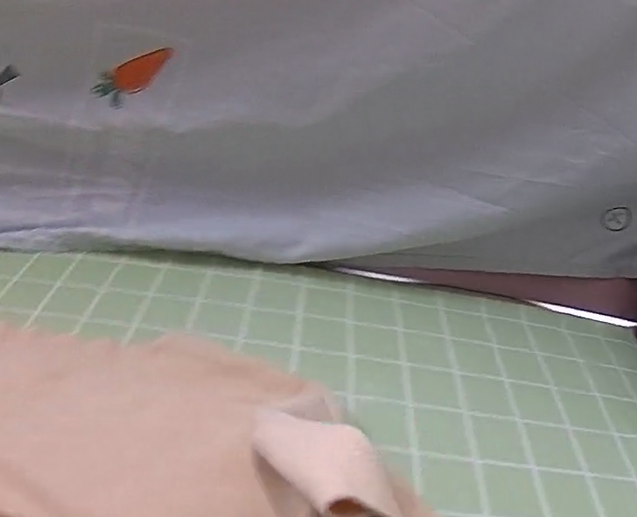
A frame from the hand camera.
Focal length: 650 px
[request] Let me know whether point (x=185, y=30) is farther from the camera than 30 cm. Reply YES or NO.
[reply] YES
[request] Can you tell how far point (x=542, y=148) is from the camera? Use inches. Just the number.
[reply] 19.4
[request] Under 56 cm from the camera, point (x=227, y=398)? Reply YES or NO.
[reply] YES
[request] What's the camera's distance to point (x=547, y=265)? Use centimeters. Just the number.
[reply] 56.2
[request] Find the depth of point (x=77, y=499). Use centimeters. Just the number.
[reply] 28.2
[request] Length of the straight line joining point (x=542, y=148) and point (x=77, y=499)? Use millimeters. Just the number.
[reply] 412
